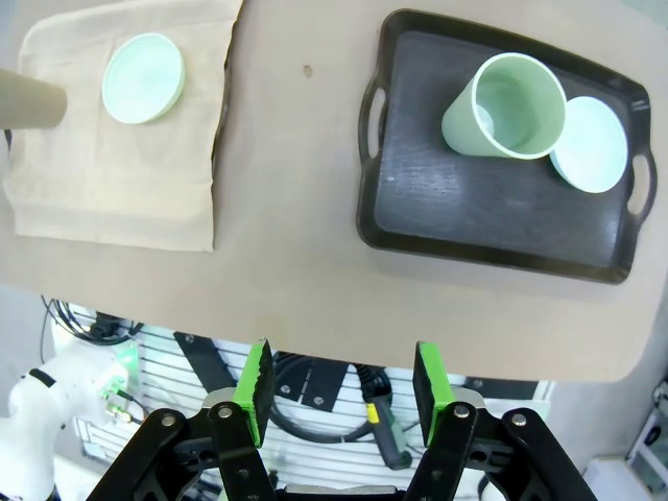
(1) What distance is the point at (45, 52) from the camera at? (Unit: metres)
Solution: 0.403m
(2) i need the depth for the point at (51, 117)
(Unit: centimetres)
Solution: 39.9cm
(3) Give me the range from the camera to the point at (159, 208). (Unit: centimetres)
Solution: 43.5cm
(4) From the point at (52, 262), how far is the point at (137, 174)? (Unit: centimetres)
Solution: 22.9cm
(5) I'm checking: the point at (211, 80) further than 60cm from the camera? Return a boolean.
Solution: false
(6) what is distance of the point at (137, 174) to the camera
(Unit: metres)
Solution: 0.440m
